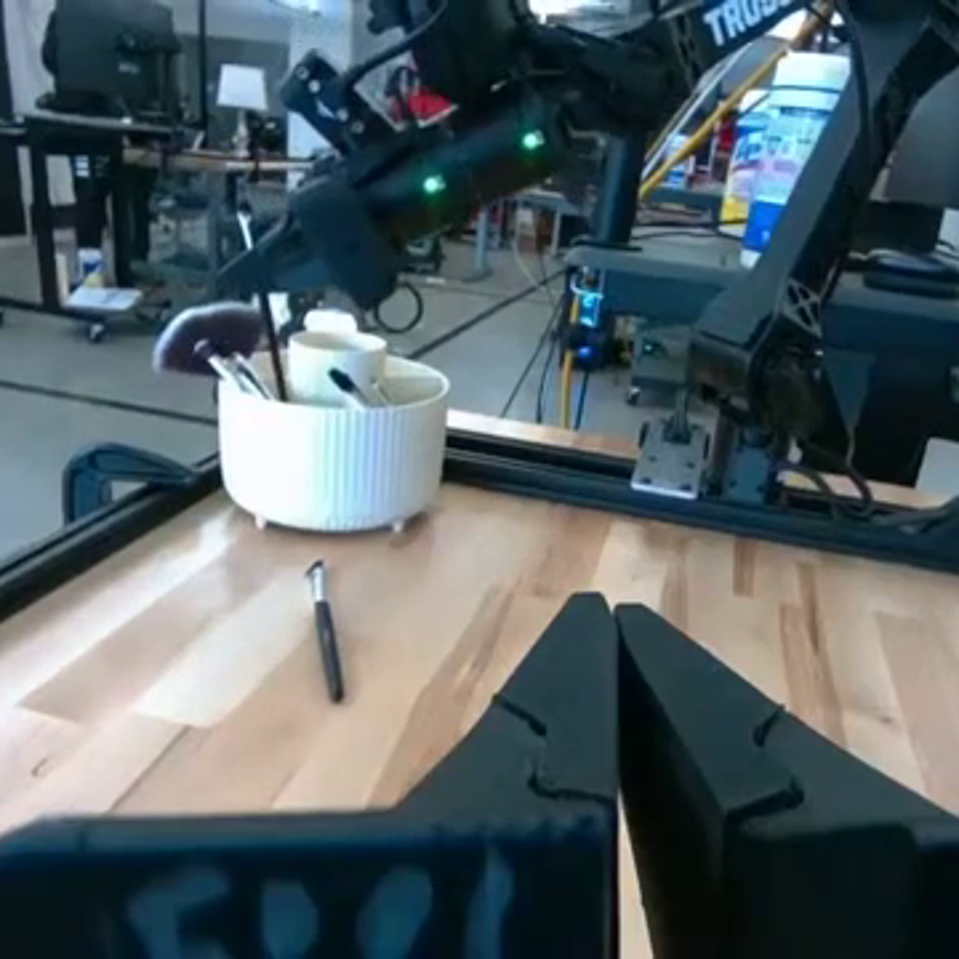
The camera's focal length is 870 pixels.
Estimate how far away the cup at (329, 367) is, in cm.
53.3
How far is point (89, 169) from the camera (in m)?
3.824
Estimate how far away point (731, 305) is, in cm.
60.9
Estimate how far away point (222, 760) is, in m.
0.353
